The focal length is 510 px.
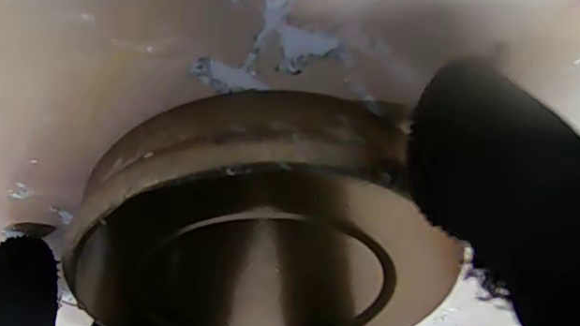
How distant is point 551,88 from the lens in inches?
4.28

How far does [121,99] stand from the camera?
97mm

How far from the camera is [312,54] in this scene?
0.318ft

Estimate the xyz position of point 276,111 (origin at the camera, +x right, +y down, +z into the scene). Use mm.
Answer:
(-3, -10, 99)

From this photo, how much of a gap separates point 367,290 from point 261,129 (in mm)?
50

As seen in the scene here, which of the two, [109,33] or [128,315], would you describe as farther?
[128,315]

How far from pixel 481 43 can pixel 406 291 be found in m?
0.06

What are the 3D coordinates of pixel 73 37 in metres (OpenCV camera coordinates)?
(-0.038, -0.022, 0.087)

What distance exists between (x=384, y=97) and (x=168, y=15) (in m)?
0.04

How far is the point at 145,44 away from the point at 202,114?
0.02m

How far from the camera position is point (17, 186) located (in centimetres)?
11.0

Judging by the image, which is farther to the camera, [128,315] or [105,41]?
[128,315]

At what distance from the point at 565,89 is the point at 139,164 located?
81mm

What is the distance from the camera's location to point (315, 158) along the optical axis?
9.5 cm

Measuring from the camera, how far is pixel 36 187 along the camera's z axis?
11.0 centimetres

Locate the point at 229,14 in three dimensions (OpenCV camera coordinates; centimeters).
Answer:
(-1.1, -2.5, 8.9)

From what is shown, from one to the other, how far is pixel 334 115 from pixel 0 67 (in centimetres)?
6.3

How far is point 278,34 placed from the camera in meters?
0.09

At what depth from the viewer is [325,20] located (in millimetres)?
92

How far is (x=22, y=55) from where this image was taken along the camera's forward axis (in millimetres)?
88
